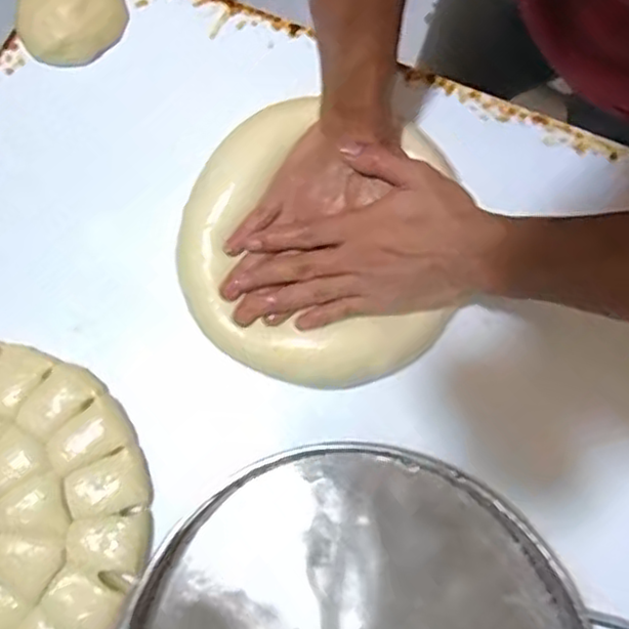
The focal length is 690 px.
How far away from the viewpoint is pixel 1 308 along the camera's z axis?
622 millimetres

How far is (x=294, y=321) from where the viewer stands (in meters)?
0.535

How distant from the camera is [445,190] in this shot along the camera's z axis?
1.678 feet

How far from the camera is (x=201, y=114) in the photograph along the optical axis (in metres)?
0.649

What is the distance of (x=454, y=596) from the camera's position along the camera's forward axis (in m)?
0.556

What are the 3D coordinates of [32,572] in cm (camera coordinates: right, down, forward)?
(-20.9, 18.5, 53.3)

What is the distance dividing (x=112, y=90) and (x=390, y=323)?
0.345 m

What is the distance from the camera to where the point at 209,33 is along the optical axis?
2.066ft

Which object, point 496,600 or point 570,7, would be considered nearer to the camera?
point 570,7

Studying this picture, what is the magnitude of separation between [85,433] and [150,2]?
40.8 centimetres

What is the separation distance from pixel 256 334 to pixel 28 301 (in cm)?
23.4

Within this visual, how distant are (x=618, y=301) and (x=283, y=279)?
0.234 meters

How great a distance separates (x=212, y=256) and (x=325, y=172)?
11.3 cm

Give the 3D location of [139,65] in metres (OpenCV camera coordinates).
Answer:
(-0.170, -0.242, 0.633)

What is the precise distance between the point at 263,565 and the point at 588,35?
0.463 metres

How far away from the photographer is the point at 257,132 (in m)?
0.568

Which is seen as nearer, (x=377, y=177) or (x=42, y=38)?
(x=377, y=177)

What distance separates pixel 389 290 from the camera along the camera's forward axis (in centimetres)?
52.2

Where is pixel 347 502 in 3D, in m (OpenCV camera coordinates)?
(0.023, 0.138, 0.562)

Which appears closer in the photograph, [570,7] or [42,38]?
[570,7]

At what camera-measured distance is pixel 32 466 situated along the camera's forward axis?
546 millimetres
